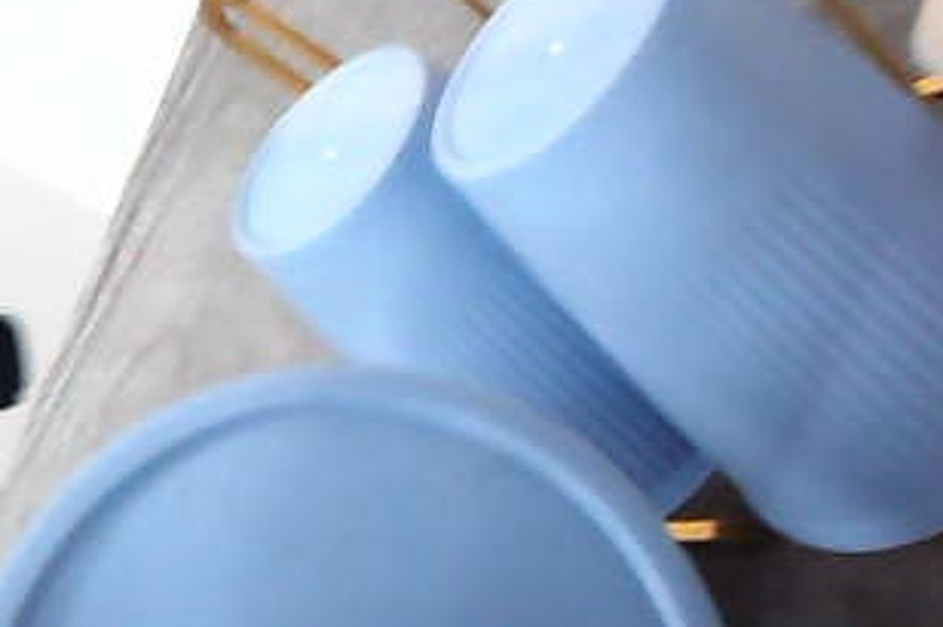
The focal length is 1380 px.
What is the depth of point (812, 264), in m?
0.224
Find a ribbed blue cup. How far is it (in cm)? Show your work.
Location: (846, 304)
Edges: (631, 374), (910, 95)
Apparent size = √((910 − 631)² + (374 − 95)²) = 395 px
Physical size ≈ 6.6 cm
Depth = focal length × physical size / apparent size = 1380 × 6.6 / 395 = 23.1 cm
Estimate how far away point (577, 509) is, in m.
0.098
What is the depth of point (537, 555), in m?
0.097
